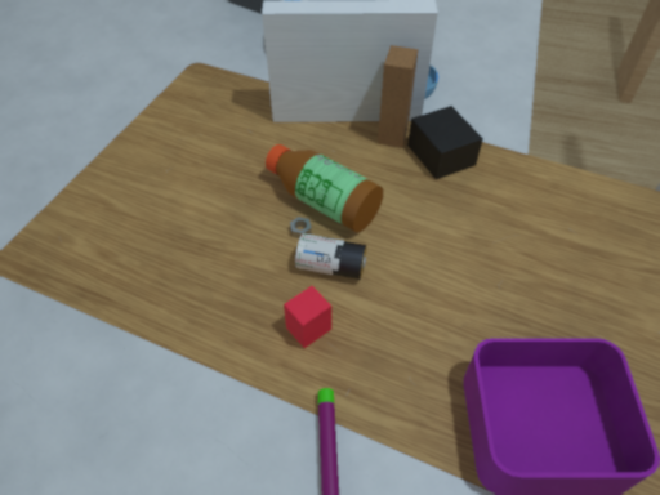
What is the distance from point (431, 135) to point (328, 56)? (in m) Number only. 0.139
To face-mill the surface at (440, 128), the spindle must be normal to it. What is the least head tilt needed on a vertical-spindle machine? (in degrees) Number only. 0
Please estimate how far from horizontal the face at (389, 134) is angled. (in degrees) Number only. 90
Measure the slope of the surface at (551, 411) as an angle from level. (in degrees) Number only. 0
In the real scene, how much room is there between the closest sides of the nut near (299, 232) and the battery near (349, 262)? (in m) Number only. 0.011
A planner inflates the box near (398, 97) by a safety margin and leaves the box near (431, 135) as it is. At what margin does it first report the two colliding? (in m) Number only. 0.005
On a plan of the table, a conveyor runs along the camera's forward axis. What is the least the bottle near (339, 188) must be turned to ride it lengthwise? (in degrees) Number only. 52
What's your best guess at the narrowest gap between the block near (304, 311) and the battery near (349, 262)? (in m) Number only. 0.034
